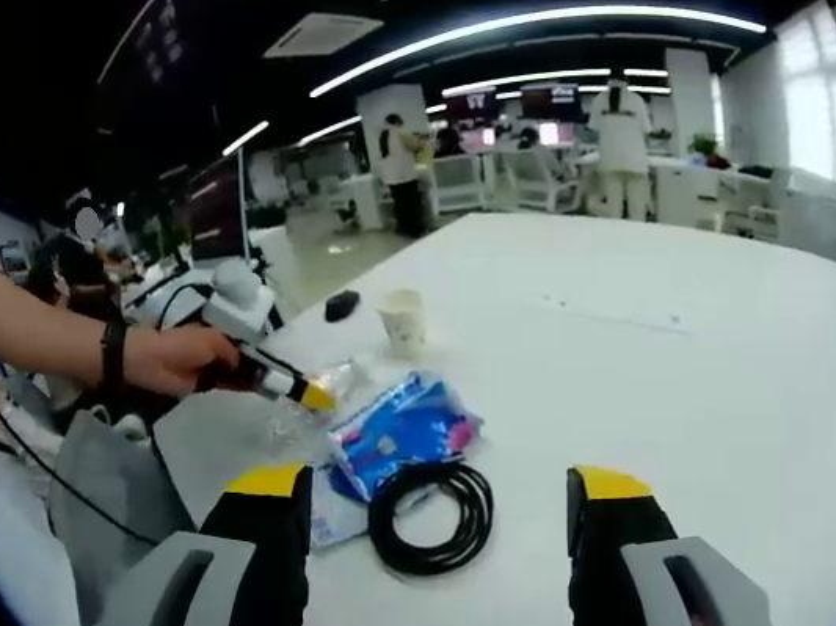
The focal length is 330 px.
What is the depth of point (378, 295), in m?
0.710
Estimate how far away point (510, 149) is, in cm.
261.7
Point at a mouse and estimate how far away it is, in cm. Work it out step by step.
Location: (344, 302)
Edges: (324, 314), (358, 297)
Size in pixels = sqrt((358 - 324)^2 + (314 - 297)^2) = 38 px
Real size ≈ 7.7 cm
Depth = focal length * real size / size in pixels = 330 * 7.7 / 38 = 66.9 cm
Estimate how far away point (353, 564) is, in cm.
22.7
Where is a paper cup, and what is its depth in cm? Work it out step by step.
Location: (400, 309)
Edges: (395, 290), (417, 355)
Size in pixels = sqrt((417 - 395)^2 + (355 - 290)^2) = 69 px
Real size ≈ 10.5 cm
Depth = focal length * real size / size in pixels = 330 * 10.5 / 69 = 50.2 cm
